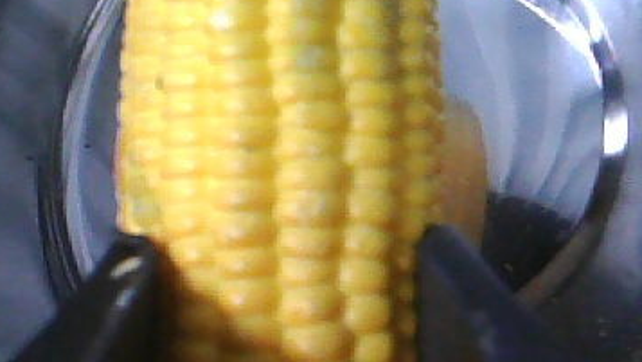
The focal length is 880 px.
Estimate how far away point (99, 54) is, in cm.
26.9
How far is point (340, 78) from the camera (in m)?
0.101
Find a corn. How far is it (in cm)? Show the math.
Position in the image: (281, 105)
Endpoints: (123, 73), (437, 73)
Size in pixels = 437 - 123 = 314 px
Physical size ~ 3.9 cm
Distance from the camera = focal length * physical size / size in pixels = 880 * 3.9 / 314 = 10.9 cm
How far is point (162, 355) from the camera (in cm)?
10.0
